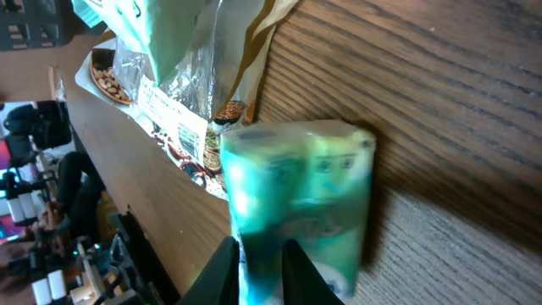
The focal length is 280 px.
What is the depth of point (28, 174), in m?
1.93
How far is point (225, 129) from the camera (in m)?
0.14
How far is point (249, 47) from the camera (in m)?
0.12
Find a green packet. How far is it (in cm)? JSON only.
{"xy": [298, 164], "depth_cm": 9.1}
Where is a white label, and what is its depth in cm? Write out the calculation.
Pixel: (166, 111)
Edges: (140, 84), (204, 144)
Apparent size = √((204 - 140)² + (144 - 84)²) = 88 px
Actual size ≈ 4.9 cm
Distance = focal length × actual size / apparent size = 280 × 4.9 / 88 = 15.6 cm
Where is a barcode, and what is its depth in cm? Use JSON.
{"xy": [189, 138], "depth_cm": 14.8}
